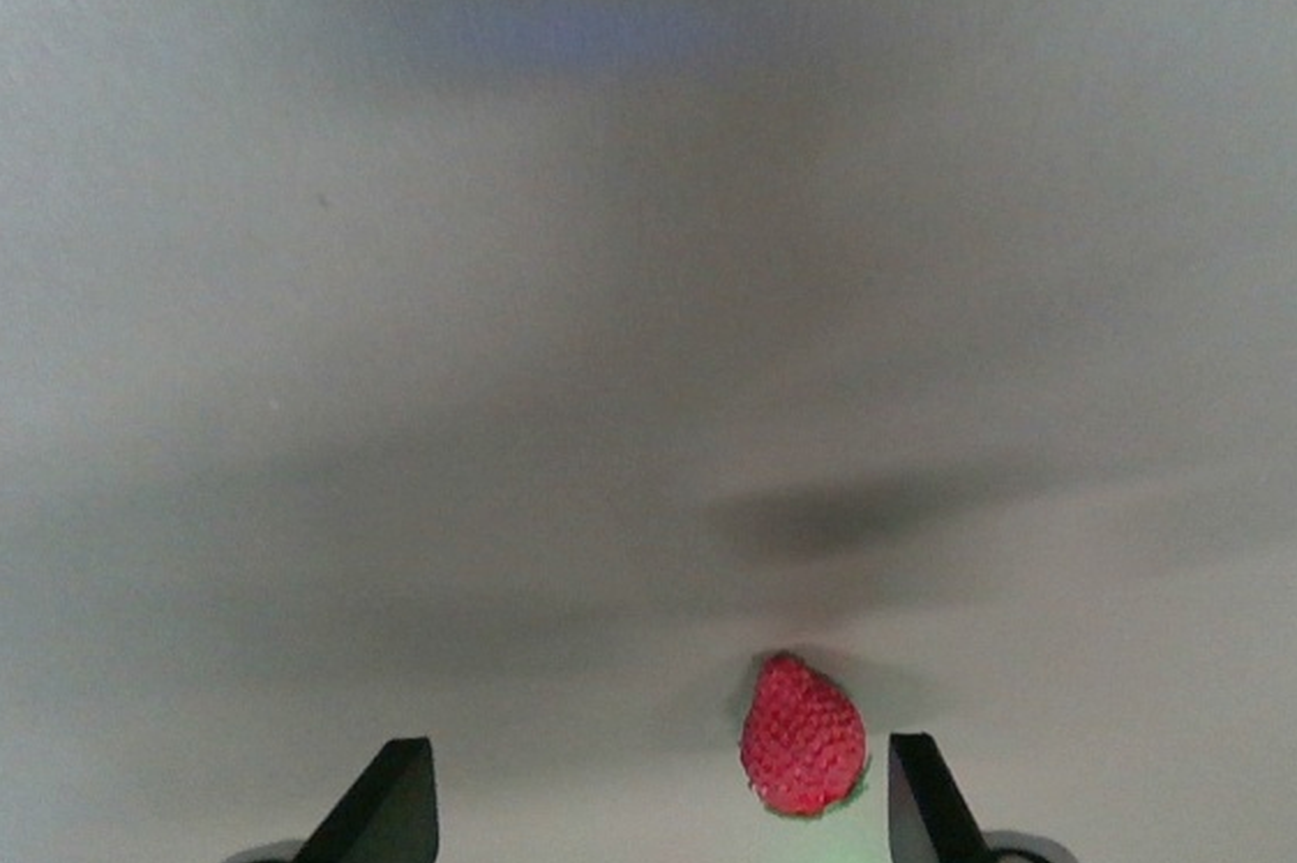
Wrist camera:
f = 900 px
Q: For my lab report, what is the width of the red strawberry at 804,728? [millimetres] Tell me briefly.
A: Edge to edge, the red strawberry at 804,728 spans 29 mm.
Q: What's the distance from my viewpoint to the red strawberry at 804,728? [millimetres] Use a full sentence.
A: The camera depth at the red strawberry at 804,728 is 206 mm.
